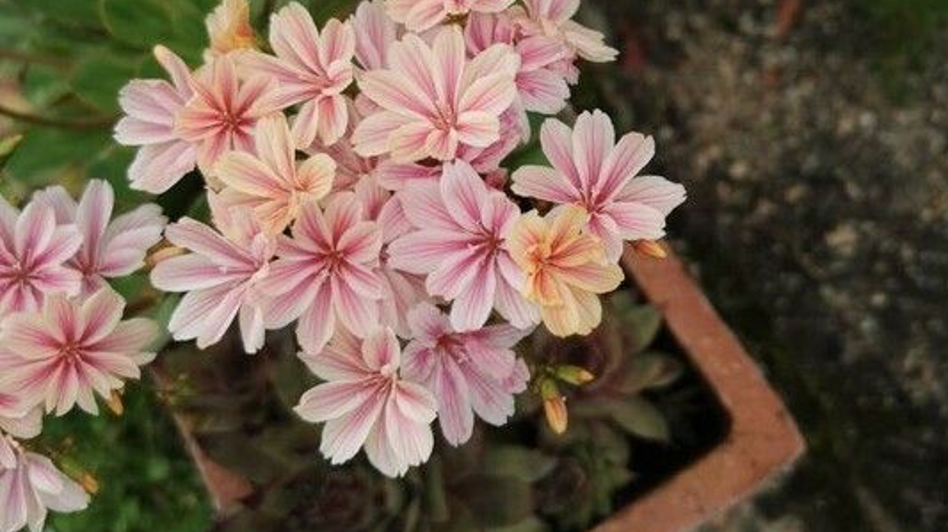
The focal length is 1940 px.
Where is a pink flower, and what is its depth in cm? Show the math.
Location: (602, 180)
Edges: (541, 143), (664, 219)
Apparent size = sqrt((664 - 541)**2 + (219 - 143)**2) = 145 px
True size ~ 3.0 cm
Depth = focal length * true size / apparent size = 1940 * 3.0 / 145 = 40.1 cm
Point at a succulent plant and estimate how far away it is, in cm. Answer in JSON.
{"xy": [354, 516], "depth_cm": 49.8}
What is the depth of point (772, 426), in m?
0.55
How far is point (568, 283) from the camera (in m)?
0.39
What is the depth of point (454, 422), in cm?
41.7
